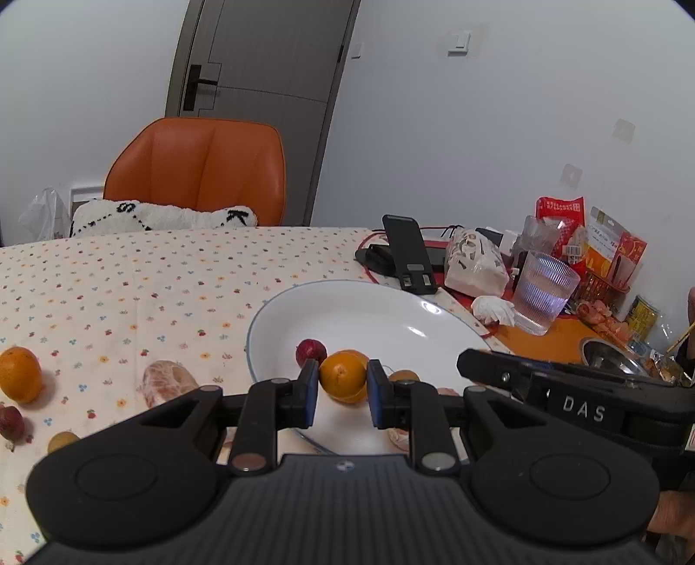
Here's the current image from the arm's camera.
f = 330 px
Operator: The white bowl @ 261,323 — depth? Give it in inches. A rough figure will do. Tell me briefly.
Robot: Roughly 9 inches from the viewpoint.
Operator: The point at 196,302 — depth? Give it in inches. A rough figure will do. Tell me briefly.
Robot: Roughly 12 inches from the viewpoint.
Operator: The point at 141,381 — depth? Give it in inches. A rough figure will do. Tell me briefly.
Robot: Roughly 8 inches from the viewpoint.
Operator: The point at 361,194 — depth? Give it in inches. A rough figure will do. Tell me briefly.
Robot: Roughly 57 inches from the viewpoint.
